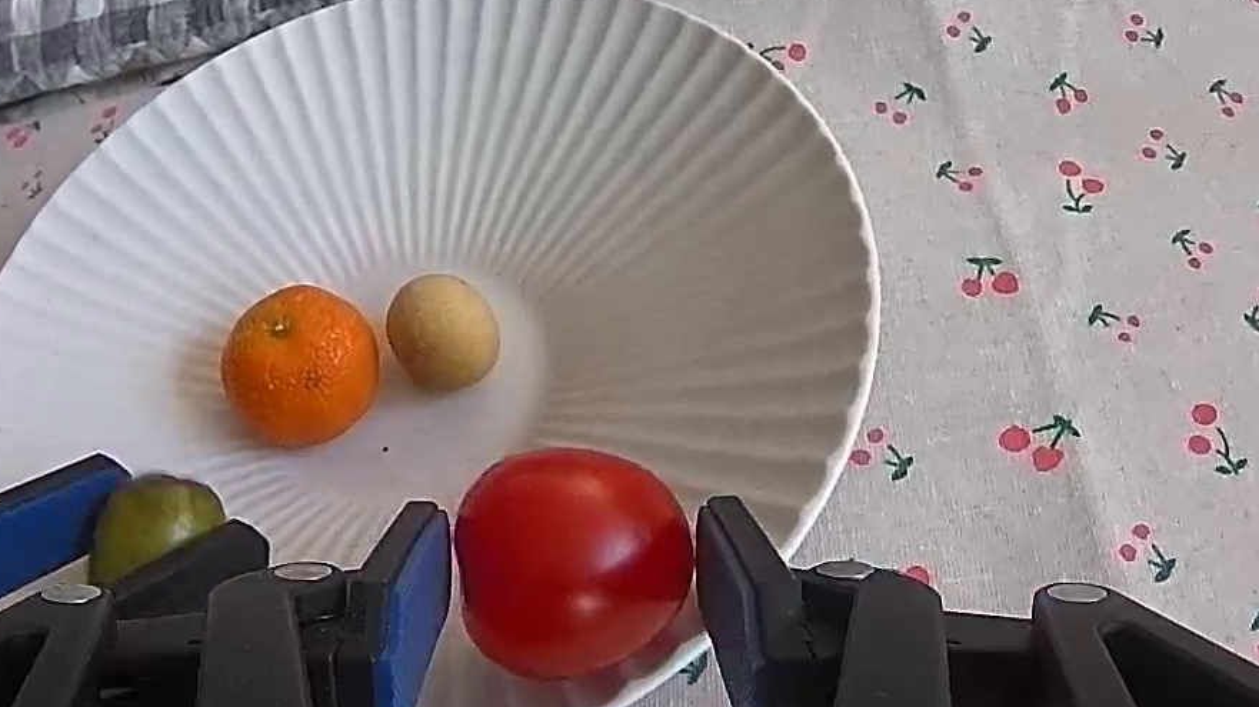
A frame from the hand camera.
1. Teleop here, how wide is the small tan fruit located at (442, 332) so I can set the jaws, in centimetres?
2.5 centimetres
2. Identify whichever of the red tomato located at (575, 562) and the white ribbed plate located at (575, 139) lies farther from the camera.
The white ribbed plate
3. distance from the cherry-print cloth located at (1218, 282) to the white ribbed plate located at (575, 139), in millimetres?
167 millimetres
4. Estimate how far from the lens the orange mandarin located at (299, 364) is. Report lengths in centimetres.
22.9 centimetres
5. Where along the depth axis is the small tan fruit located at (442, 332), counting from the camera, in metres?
0.237 metres
